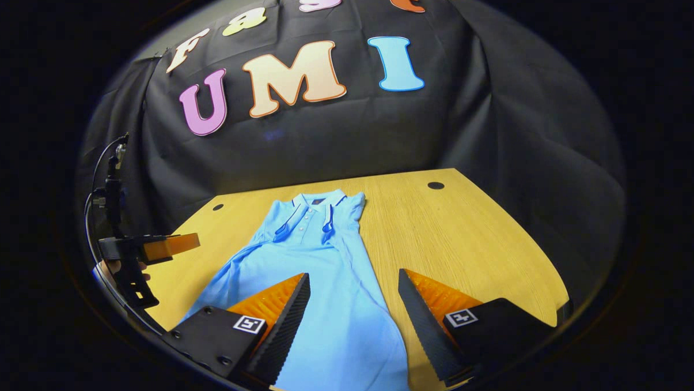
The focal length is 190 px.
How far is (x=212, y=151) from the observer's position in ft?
1.86

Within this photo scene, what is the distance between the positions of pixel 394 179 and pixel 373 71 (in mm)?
450

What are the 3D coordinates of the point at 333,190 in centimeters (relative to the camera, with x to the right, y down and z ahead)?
(-4.4, -2.1, 61.0)

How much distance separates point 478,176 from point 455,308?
85.4 cm

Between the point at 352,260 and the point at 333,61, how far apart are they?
2.239ft

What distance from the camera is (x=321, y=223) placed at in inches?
17.33

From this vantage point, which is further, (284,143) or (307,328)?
(284,143)

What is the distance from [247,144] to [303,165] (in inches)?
9.66

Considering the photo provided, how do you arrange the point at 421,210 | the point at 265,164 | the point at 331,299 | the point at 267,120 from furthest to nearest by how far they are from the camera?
the point at 265,164, the point at 267,120, the point at 421,210, the point at 331,299

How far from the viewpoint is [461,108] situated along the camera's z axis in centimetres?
56.4

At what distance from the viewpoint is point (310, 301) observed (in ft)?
0.82

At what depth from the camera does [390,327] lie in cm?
18.8

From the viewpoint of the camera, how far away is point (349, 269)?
0.982ft

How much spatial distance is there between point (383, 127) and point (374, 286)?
0.55 meters

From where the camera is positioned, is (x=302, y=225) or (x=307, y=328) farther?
(x=302, y=225)

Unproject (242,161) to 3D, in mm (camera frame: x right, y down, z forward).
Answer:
(-415, -151, 635)

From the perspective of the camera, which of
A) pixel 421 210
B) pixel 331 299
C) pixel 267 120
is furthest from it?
pixel 267 120

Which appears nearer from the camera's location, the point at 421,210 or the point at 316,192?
the point at 421,210

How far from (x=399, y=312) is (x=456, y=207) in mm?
331

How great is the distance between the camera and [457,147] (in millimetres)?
644

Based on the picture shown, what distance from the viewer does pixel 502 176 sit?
0.65 m

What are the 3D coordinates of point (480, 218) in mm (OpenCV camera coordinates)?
(321, 62, 358)

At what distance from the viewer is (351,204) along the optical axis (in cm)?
47.3
